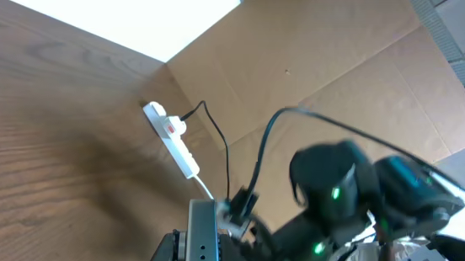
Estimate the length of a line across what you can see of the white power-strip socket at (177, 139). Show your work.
Real size ≈ 21.1 cm
Edges: (153, 101), (198, 171)
Apparent size = √((198 − 153)² + (171 − 101)²) = 83 px
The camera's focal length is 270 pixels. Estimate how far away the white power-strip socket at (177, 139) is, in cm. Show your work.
Depth = focal length × real size / apparent size = 270 × 21.1 / 83 = 68.6 cm
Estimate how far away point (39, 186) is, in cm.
31.2
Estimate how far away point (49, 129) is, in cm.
37.5
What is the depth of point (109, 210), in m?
0.389
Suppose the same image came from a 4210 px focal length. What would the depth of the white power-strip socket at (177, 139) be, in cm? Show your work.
Depth = focal length × real size / apparent size = 4210 × 21.1 / 83 = 1070.3 cm
